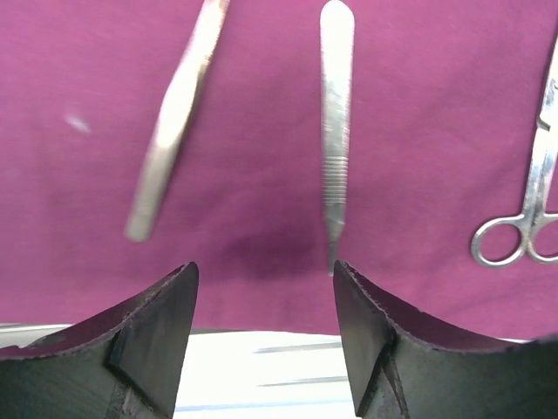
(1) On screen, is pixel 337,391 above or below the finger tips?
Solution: below
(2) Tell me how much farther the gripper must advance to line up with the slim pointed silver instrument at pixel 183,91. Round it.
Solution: 5 cm
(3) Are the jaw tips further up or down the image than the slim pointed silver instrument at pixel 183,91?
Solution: down
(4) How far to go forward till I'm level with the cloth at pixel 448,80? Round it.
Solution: 5 cm
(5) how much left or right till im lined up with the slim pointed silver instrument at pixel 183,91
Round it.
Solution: 3 cm to the left
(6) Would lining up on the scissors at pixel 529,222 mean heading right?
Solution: yes
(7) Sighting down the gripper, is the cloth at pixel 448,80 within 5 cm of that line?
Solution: no
